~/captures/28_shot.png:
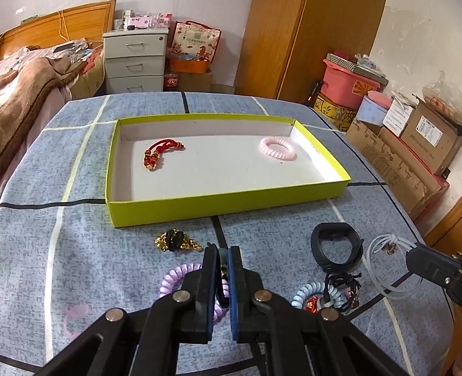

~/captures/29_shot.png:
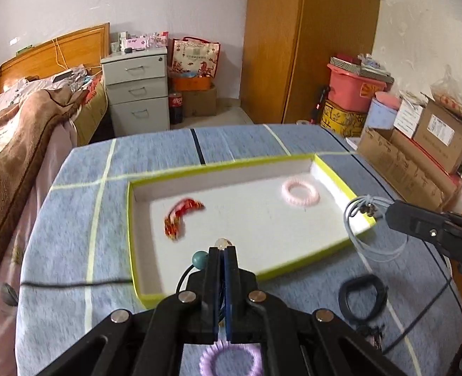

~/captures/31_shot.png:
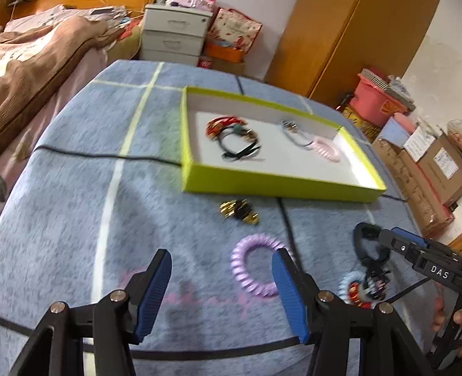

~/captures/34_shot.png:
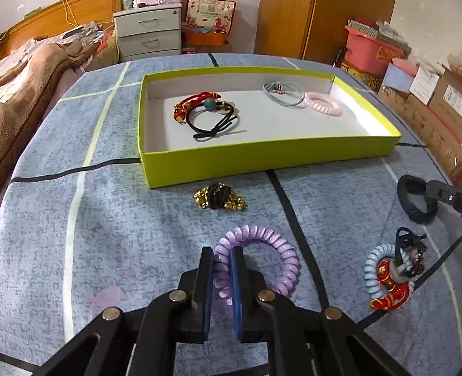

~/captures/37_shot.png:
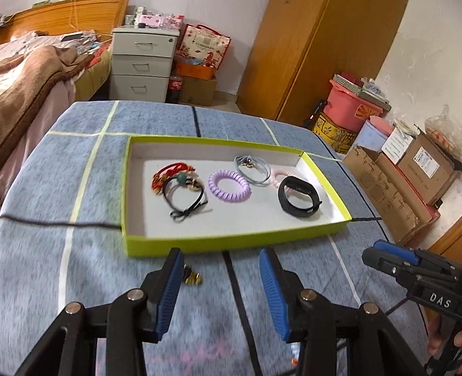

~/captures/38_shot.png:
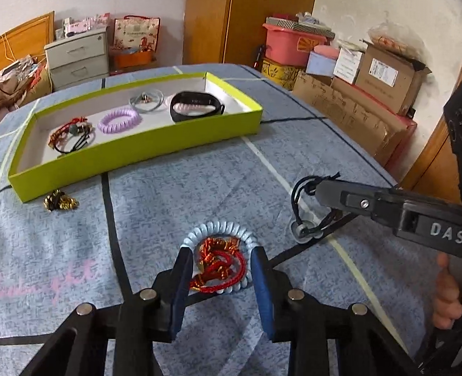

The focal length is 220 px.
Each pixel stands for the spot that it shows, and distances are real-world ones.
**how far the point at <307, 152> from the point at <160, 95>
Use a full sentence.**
Measured point to point, the point at <307, 152> and the point at <160, 95> are 0.208 m apart.

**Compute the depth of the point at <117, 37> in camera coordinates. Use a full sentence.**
From where the picture was taken, the point at <117, 37> is about 1.116 m away.

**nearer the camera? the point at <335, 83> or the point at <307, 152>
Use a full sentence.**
Of the point at <335, 83> and the point at <307, 152>, nearest the camera position is the point at <307, 152>.

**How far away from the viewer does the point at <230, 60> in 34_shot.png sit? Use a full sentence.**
The point at <230, 60> in 34_shot.png lies at roughly 0.338 m from the camera.

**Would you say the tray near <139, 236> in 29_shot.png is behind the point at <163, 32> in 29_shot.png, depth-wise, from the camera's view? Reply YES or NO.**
NO

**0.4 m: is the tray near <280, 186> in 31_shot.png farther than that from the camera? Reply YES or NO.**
NO

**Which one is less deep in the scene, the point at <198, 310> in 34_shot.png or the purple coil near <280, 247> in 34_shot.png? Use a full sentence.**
Of the point at <198, 310> in 34_shot.png and the purple coil near <280, 247> in 34_shot.png, the one in front from the camera's view is the point at <198, 310> in 34_shot.png.

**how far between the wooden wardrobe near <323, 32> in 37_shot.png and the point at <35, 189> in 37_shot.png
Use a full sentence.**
distance from the wooden wardrobe near <323, 32> in 37_shot.png to the point at <35, 189> in 37_shot.png is roughly 1.227 m

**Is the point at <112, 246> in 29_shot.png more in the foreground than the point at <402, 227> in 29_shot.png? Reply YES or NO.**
NO

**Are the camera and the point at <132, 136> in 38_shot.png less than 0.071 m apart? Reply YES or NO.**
NO

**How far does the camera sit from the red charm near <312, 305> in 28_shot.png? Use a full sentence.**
Judging by eye, the red charm near <312, 305> in 28_shot.png is 0.152 m from the camera.

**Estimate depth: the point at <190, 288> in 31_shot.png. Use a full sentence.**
From where the picture was taken, the point at <190, 288> in 31_shot.png is about 0.134 m away.

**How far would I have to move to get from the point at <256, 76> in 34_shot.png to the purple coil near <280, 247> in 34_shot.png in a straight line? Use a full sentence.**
The point at <256, 76> in 34_shot.png and the purple coil near <280, 247> in 34_shot.png sit about 0.222 m from each other.

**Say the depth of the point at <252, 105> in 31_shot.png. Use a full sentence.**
The point at <252, 105> in 31_shot.png appears at a camera distance of 0.293 m.

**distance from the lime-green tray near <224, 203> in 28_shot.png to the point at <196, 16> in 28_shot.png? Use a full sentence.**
The Euclidean distance from the lime-green tray near <224, 203> in 28_shot.png to the point at <196, 16> in 28_shot.png measures 1.751 m.

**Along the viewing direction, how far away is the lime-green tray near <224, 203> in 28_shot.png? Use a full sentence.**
The picture puts the lime-green tray near <224, 203> in 28_shot.png at a depth of 0.194 m.

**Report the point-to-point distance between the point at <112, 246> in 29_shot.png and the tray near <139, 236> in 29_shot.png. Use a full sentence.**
Between the point at <112, 246> in 29_shot.png and the tray near <139, 236> in 29_shot.png, the distance is 0.035 m.

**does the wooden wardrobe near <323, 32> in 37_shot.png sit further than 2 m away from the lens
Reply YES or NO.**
NO

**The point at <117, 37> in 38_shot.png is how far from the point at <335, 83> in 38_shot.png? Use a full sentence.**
Between the point at <335, 83> in 38_shot.png and the point at <117, 37> in 38_shot.png, the distance is 1.439 m.

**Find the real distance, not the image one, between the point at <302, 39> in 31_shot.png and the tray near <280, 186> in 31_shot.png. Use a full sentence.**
The real-world distance between the point at <302, 39> in 31_shot.png and the tray near <280, 186> in 31_shot.png is approximately 1.423 m.

